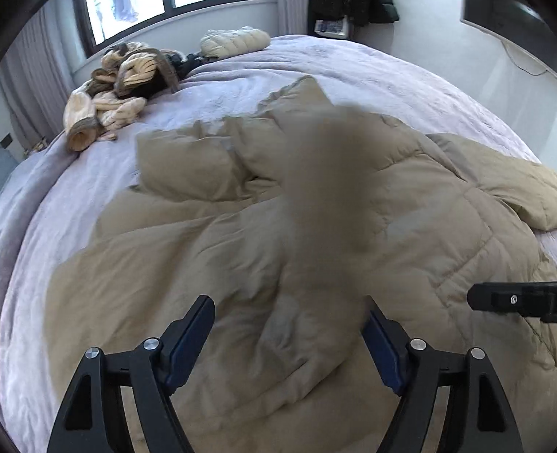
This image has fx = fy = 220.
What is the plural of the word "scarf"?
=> The plural is "scarves", though "scarfs" is also accepted.
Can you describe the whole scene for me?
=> A puffy olive-tan padded garment is spread over a light-coloured bed, with black gripper parts reaching in from the bottom and right edges. Behind it are some rolled-up fabric items, a window and a grey curtain. A dark panel hangs on the pale wall at the upper right.
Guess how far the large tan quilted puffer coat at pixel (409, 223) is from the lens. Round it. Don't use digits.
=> seventeen centimetres
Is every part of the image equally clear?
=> No, a patch in the middle is smeared and blurry, while most of the rest is fairly clear.
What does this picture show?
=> It shows a puffy olive-tan padded garment lying on a bed, with black gripper parts in front of it.
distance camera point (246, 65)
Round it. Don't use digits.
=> fifty-five centimetres
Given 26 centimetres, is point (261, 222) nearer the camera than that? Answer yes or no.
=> yes
